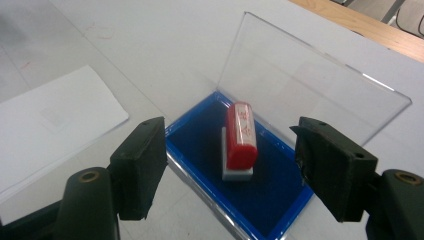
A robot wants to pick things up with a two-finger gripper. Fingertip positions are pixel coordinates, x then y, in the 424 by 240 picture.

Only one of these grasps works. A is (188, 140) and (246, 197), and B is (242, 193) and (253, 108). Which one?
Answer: B

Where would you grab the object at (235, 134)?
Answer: [[212, 146], [262, 146]]

